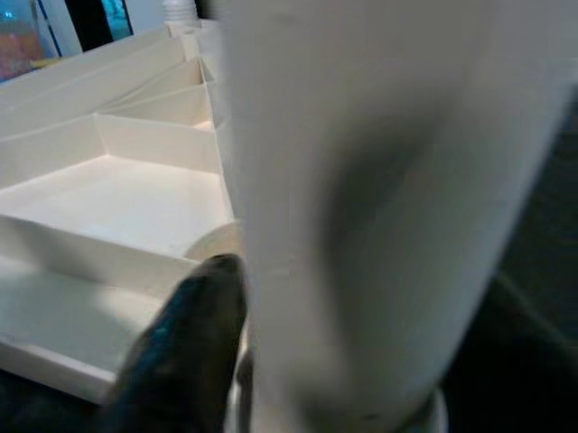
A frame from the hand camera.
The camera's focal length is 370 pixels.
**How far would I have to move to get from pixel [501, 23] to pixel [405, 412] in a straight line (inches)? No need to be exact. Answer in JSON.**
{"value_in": 3}

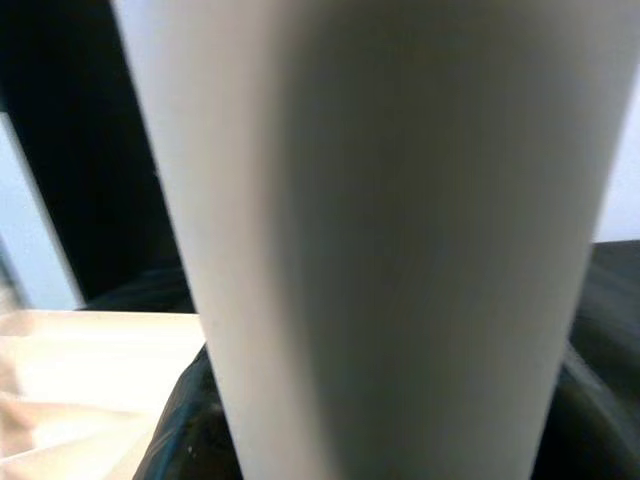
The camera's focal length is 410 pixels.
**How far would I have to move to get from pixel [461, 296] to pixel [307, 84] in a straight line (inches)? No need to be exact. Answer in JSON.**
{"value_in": 1}

